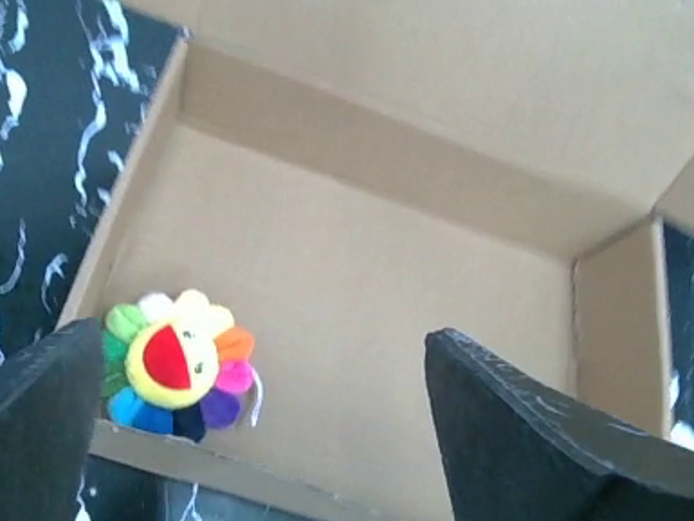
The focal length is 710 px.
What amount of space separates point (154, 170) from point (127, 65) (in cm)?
7.6

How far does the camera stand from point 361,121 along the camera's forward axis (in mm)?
353

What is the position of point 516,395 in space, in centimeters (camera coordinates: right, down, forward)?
(2.5, 2.0, 10.6)

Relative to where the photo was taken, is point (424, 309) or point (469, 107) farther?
point (424, 309)

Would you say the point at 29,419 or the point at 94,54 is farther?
the point at 94,54

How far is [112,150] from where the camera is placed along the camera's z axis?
0.351m

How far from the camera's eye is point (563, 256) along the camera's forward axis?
422mm

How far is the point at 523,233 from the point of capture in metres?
0.406

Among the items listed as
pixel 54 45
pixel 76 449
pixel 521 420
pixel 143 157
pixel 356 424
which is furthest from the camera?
pixel 54 45

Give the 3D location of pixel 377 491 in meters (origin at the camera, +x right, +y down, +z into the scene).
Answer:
(0.014, 0.108, 0.331)

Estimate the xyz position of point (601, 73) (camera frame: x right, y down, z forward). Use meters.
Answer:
(0.116, -0.086, 0.332)

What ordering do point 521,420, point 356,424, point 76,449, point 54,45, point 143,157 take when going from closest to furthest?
1. point 521,420
2. point 76,449
3. point 143,157
4. point 356,424
5. point 54,45

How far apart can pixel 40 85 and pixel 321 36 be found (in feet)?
0.494

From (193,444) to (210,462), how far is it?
0.011 m

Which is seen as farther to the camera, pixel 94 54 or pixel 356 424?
pixel 94 54

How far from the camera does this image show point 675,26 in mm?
320

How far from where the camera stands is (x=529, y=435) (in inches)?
3.78

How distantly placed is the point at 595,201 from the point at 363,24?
0.153 metres

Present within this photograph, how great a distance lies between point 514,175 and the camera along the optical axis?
369mm

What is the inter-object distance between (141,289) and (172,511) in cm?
10.1

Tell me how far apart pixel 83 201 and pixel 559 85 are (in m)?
0.234

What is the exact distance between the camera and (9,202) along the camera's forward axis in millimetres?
320

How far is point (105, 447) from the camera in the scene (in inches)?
11.11
